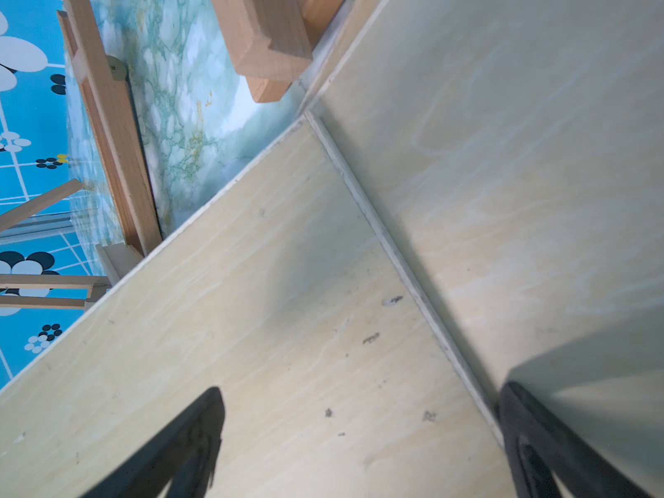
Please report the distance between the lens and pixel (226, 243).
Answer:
It's about 14.2 cm away.
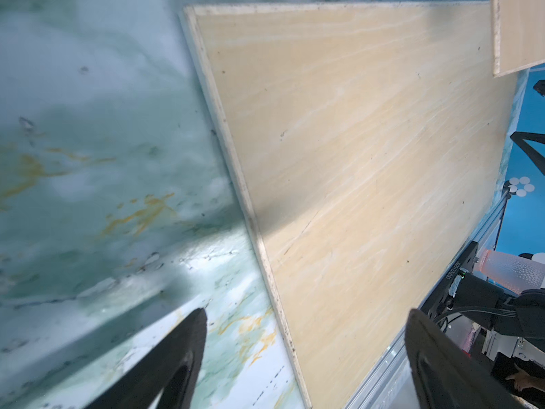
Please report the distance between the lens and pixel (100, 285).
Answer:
It's about 9.0 cm away.
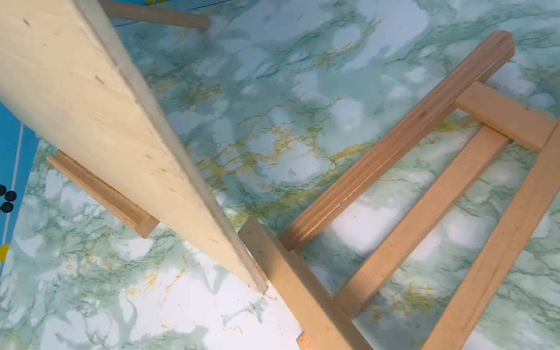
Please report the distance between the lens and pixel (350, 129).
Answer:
It's about 32.0 cm away.
